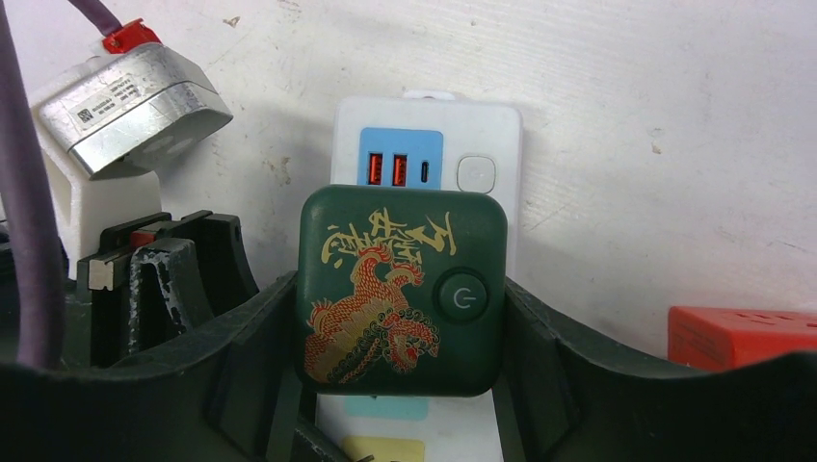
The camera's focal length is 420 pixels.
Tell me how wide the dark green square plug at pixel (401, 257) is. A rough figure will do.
2 in

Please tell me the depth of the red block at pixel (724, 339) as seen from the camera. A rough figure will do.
5 in

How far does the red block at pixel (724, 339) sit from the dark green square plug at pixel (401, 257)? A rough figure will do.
4 in

